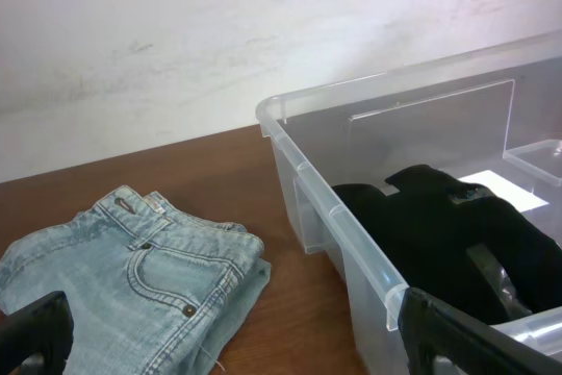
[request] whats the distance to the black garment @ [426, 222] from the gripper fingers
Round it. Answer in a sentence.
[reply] The distance from the fingertips to the black garment @ [426, 222] is 8 inches.
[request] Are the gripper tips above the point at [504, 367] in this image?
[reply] Yes.
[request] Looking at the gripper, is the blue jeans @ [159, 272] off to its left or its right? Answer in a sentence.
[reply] The lateral correction needed for the blue jeans @ [159, 272] is to the left.
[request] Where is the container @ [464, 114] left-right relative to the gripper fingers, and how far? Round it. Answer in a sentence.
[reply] Lining my fingers up with the container @ [464, 114] takes a sideways move of 10 inches right.
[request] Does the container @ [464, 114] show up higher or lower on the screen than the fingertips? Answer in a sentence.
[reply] In the camera image, the container @ [464, 114] appears higher than the fingertips.
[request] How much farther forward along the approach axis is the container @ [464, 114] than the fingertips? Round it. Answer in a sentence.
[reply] Counting only the direction the gripper points, the container @ [464, 114] is ahead of the jaw tips by 12 inches.
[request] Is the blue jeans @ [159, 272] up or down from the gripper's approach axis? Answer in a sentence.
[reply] To aim directly at the blue jeans @ [159, 272], the end effector must shift, in its own frame, down.
